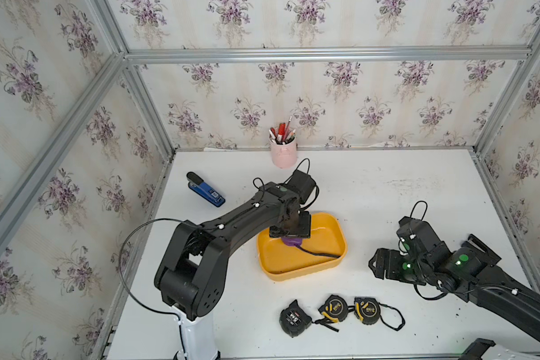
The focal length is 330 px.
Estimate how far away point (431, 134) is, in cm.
124.1
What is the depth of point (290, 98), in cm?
111.2
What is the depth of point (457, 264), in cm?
57.1
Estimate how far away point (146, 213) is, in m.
1.100
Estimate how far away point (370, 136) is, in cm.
124.0
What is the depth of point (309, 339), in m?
0.818
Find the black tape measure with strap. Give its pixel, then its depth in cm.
(294, 321), 80.0 cm
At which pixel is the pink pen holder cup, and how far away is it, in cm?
(284, 155), 112.1 cm
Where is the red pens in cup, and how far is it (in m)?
(283, 136), 1.140 m
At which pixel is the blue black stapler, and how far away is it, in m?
(196, 184), 1.068 m
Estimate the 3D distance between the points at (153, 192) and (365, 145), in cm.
79.9
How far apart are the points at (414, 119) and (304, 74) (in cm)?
43.6
